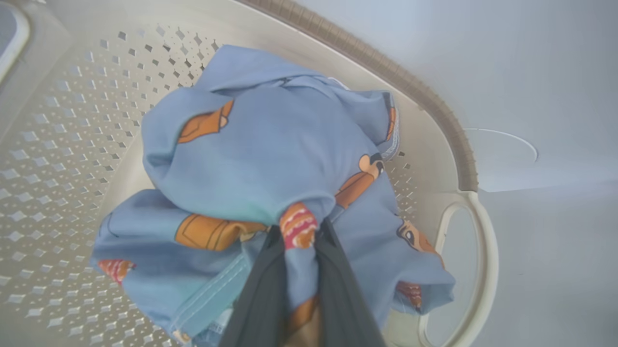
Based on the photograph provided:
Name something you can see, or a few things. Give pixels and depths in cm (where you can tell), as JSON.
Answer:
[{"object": "clothes", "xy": [260, 163]}, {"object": "cream basket", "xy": [434, 105], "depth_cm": 14.2}]

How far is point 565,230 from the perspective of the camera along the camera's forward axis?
367 mm

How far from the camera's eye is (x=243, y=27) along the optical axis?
14.1 cm

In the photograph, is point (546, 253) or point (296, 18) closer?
point (296, 18)

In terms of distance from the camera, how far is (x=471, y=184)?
0.449 feet

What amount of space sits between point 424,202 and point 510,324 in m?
0.309

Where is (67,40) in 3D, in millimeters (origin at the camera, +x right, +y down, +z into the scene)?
(-148, -79, 136)

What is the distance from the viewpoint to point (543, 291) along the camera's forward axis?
333 mm

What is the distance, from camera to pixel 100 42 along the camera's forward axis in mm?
150

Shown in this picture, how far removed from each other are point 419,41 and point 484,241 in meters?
0.113

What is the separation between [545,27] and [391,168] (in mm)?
116

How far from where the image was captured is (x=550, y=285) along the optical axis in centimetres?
33.9

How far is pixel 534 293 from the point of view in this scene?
1.072ft

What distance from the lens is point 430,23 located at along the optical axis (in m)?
0.116

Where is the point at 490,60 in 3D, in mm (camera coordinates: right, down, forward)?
(100, -59, 126)

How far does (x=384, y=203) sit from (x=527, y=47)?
0.107m

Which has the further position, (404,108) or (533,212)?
(533,212)
